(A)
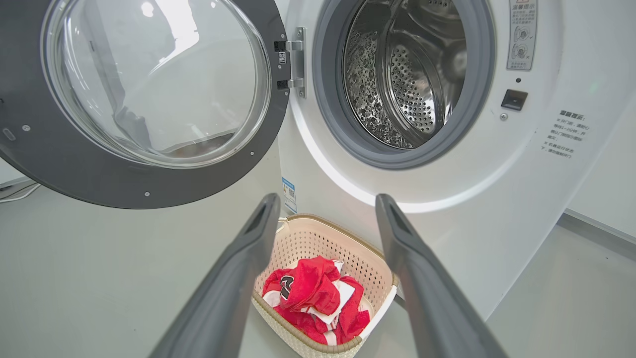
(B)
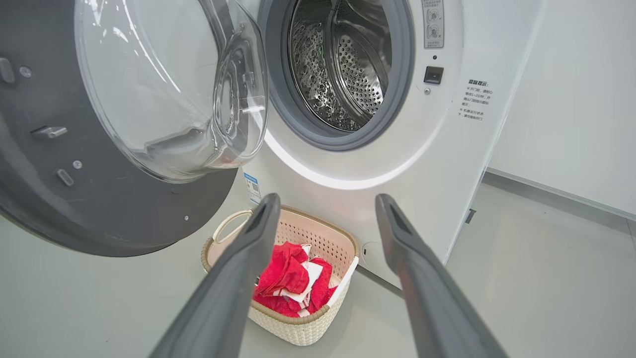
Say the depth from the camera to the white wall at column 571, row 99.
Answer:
65.0cm
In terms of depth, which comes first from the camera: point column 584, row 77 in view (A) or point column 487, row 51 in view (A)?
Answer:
Point column 584, row 77 in view (A)
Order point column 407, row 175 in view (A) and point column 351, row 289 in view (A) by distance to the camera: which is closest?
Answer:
Point column 407, row 175 in view (A)
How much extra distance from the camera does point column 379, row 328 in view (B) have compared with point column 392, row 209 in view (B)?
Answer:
38.8cm
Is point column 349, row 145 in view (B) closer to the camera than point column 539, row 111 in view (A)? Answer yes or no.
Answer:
No
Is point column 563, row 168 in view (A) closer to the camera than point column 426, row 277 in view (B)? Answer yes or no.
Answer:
No
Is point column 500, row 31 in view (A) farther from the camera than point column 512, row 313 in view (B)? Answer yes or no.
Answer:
No
